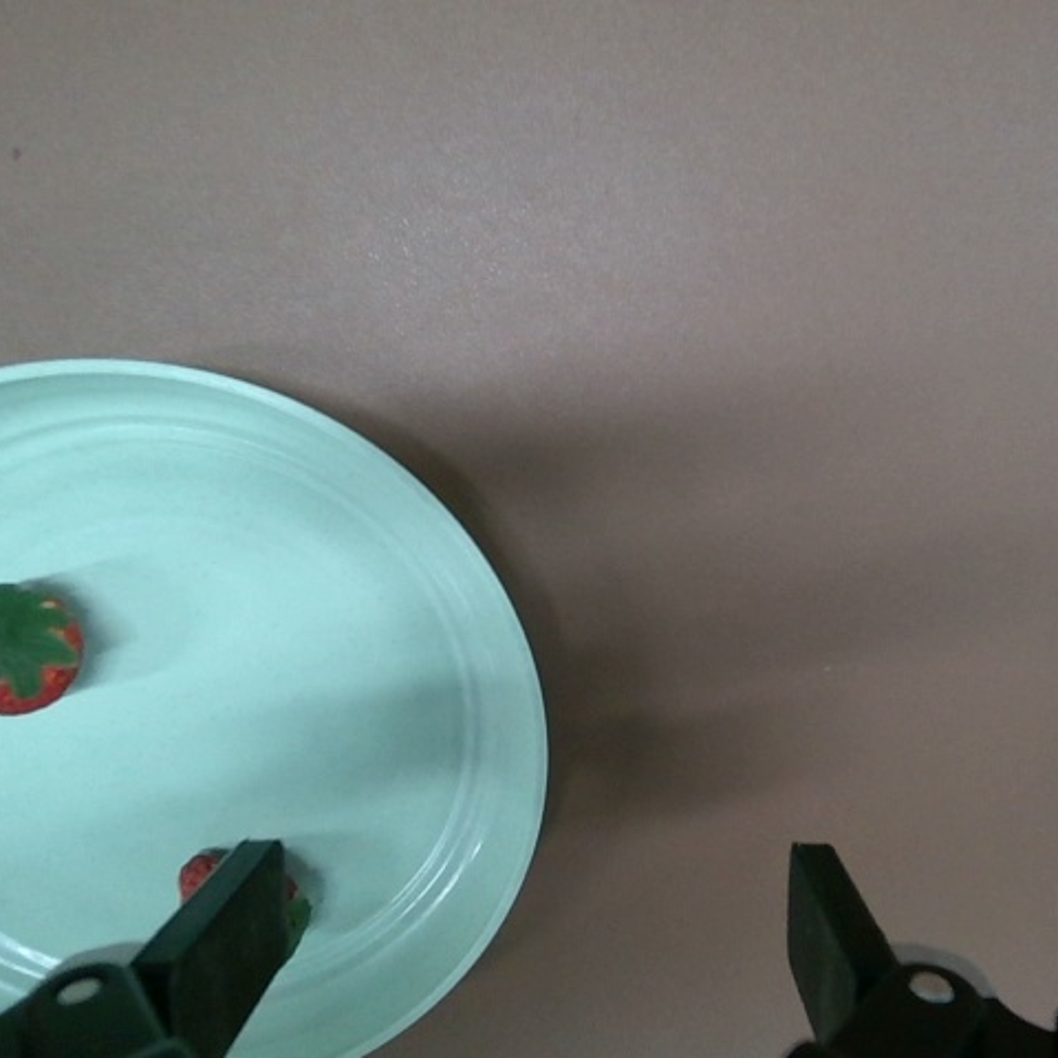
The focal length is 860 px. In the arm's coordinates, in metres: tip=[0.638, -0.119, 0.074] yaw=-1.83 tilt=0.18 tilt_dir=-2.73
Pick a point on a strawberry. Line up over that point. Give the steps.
Strawberry: pixel (1, 655)
Spot straight below the gripper: (527, 720)
Offset right in the picture ≈ -0.122 m
Offset up in the picture ≈ 0.029 m
Picture right, in the arm's axes = (cos(yaw), sin(yaw)) = (cos(-1.83), sin(-1.83)) = (-0.256, -0.967)
Picture up, in the arm's axes = (-sin(yaw), cos(yaw)) = (0.967, -0.256)
Move = offset right × picture right + offset up × picture up = -0.122 × (-0.256, -0.967) + 0.029 × (0.967, -0.256) = (0.059, 0.111) m
Target = tip + move = (0.638, -0.119) + (0.059, 0.111) = (0.697, -0.008) m
Distance to move = √(0.059² + 0.111²) = 0.126 m
Lined up before the move (within 0.02 m)? 0.126 ≥ 0.02, so no
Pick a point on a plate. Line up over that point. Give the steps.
Plate: pixel (309, 673)
Spot straight below the gripper: (527, 720)
Offset right in the picture ≈ -0.057 m
Offset up in the picture ≈ 0.013 m
Picture right, in the arm's axes = (cos(yaw), sin(yaw)) = (cos(-1.83), sin(-1.83)) = (-0.256, -0.967)
Picture up, in the arm's axes = (-sin(yaw), cos(yaw)) = (0.967, -0.256)
Move = offset right × picture right + offset up × picture up = -0.057 × (-0.256, -0.967) + 0.013 × (0.967, -0.256) = (0.027, 0.052) m
Target = tip + move = (0.638, -0.119) + (0.027, 0.052) = (0.665, -0.067) m
Distance to move = √(0.027² + 0.052²) = 0.059 m
Lined up before the move (within 0.02 m)? 0.059 ≥ 0.02, so no
